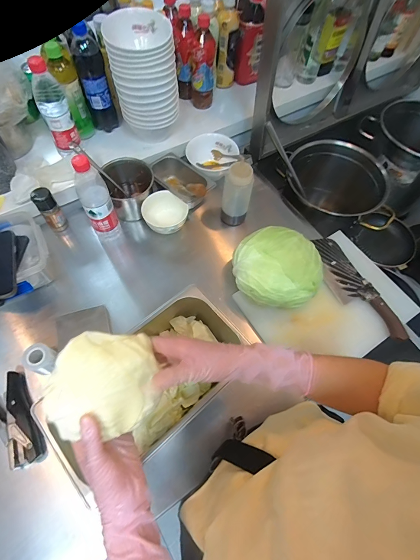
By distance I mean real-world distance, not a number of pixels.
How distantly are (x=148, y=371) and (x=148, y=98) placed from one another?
68.5 cm

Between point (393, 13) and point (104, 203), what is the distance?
128.2cm

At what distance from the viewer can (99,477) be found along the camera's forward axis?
329 mm

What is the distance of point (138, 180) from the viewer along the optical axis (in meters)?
0.828

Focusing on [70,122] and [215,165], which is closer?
[70,122]

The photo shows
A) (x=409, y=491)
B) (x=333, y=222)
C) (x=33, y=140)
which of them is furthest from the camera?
(x=333, y=222)

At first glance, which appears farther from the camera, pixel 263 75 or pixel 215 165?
pixel 215 165

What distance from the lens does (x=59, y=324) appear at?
65.0 centimetres

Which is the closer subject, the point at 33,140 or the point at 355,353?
the point at 355,353

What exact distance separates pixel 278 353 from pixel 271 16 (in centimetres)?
74.1

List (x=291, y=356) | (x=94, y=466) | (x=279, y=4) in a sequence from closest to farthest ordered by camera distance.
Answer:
(x=94, y=466), (x=291, y=356), (x=279, y=4)

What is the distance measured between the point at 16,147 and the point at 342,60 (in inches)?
45.34

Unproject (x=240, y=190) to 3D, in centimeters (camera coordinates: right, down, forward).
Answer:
(7.5, -21.5, 73.1)

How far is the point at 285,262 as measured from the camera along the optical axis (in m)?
0.628

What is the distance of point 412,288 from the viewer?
1110 millimetres

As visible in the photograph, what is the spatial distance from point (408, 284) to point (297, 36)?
910 millimetres

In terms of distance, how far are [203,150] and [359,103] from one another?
0.609 m

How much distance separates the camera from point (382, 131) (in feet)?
3.458

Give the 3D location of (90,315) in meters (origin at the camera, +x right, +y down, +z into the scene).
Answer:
(-0.260, 0.078, 0.663)

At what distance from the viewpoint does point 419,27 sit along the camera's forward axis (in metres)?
1.144

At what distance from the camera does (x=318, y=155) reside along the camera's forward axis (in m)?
1.052

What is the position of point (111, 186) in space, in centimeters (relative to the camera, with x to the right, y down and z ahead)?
(-25.7, -24.3, 79.3)

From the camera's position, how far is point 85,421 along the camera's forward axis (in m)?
0.333
